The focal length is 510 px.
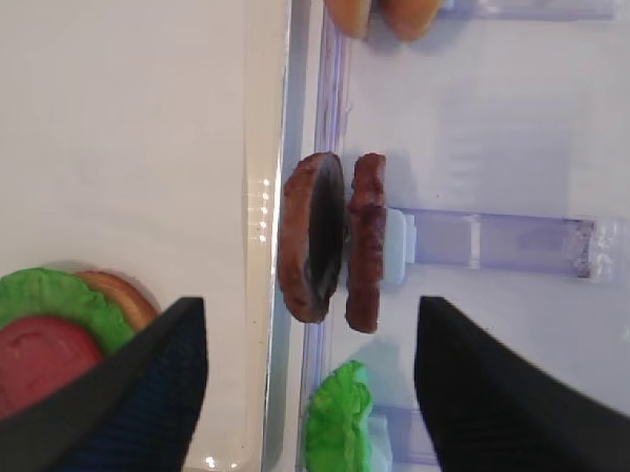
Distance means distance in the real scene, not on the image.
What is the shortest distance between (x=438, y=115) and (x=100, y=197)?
0.22 metres

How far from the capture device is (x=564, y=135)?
298mm

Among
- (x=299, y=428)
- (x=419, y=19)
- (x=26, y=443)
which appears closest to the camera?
(x=26, y=443)

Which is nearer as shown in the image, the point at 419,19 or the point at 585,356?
the point at 419,19

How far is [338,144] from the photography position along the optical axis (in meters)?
0.31

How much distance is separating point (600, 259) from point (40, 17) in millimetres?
373

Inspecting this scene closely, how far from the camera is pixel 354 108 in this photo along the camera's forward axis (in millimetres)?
311

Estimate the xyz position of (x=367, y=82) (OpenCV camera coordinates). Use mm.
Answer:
(32, -93, 308)

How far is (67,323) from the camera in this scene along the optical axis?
312mm

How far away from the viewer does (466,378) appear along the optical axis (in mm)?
91

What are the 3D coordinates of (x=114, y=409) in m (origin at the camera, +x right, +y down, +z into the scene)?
(-0.028, 0.024, 0.072)

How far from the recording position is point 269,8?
0.31 metres

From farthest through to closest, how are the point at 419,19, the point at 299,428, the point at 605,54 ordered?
1. the point at 299,428
2. the point at 605,54
3. the point at 419,19

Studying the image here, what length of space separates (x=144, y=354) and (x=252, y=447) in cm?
27.3

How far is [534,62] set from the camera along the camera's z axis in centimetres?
29.6

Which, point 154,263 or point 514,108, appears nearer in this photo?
point 514,108

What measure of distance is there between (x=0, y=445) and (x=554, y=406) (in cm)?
7.3

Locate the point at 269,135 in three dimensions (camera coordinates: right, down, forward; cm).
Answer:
(-2.8, -6.3, 31.6)

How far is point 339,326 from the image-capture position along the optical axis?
12.82 inches

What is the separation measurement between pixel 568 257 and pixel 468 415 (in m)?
0.25

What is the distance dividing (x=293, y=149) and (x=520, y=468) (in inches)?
10.43

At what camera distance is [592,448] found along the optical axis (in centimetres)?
6.2

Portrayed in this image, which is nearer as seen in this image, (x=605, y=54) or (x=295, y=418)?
(x=605, y=54)
